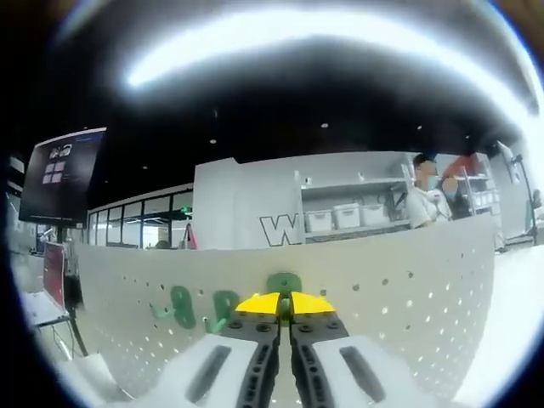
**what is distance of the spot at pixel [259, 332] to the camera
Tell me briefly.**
0.06 metres or so.

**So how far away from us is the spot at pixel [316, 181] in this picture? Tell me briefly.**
It's roughly 2.74 metres from the lens.

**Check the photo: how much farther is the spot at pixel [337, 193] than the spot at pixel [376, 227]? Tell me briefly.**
My estimate is 0.41 metres.

